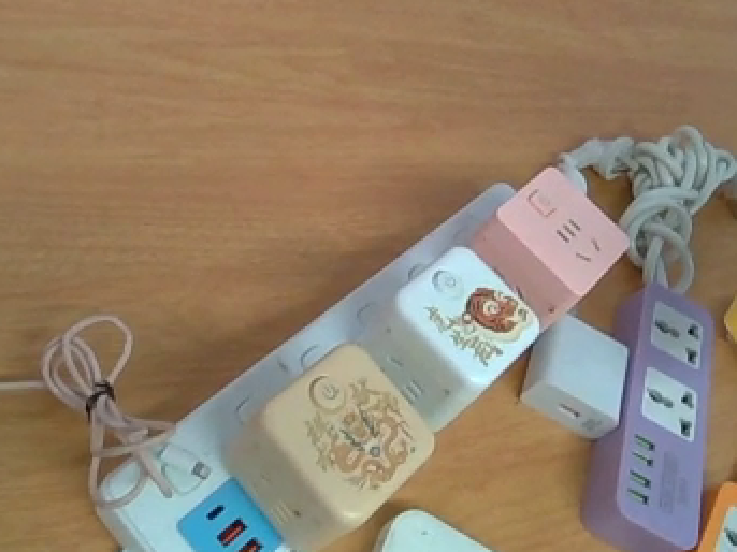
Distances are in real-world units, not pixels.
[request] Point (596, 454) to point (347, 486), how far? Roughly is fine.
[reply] 204 mm
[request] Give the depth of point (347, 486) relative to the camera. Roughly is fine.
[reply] 312 mm
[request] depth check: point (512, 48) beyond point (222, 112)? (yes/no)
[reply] Yes
